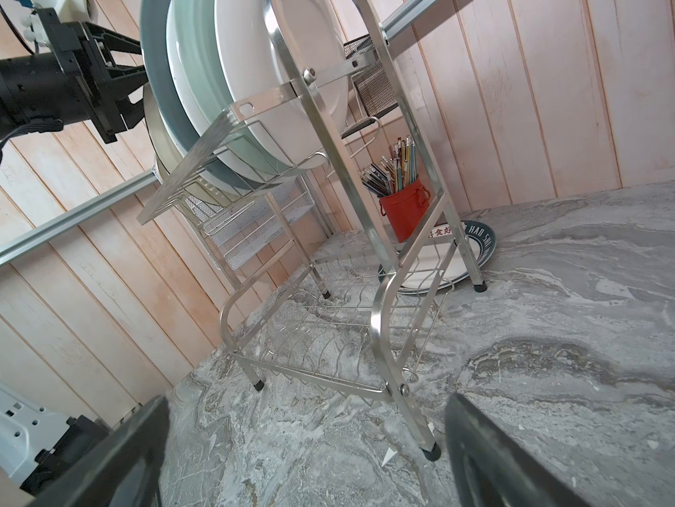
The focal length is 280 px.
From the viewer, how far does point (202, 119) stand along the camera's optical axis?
0.749ft

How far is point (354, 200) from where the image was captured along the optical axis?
249 millimetres

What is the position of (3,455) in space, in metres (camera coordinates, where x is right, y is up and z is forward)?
(-0.396, -0.226, 0.293)

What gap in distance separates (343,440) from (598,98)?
0.567m

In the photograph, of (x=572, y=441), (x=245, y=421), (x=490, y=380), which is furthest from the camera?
(x=245, y=421)

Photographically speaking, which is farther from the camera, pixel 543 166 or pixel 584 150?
pixel 543 166

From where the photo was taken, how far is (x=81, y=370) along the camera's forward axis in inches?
23.25

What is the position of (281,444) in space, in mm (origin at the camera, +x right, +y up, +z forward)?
(-76, -235, 371)

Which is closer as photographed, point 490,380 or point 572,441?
point 572,441

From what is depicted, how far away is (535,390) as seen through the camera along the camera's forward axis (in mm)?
292

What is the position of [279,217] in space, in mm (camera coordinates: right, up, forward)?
(-123, 69, 564)

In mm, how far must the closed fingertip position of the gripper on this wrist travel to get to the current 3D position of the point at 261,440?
369

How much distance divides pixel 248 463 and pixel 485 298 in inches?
15.01

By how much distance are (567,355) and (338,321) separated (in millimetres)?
323

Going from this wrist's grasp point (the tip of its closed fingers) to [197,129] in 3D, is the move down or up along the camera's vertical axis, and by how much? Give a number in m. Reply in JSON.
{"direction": "up", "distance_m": 0.151}

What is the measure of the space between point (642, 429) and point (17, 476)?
617 millimetres

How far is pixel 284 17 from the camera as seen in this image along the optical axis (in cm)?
20.1

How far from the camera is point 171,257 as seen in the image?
28.15 inches

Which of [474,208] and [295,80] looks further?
[474,208]

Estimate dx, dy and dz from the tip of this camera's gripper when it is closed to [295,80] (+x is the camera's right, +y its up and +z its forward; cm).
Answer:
(-2.1, 17.2, 11.7)

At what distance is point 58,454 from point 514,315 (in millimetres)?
584

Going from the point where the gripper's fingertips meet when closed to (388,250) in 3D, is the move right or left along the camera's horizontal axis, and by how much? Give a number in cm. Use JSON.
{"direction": "right", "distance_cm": 5.6}

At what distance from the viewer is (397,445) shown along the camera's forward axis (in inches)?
12.05

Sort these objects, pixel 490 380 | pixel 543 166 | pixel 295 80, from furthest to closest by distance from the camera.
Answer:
pixel 543 166
pixel 490 380
pixel 295 80

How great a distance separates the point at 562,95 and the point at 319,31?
42.0cm

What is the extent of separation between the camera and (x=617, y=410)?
25.5cm

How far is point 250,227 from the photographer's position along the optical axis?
0.749 meters
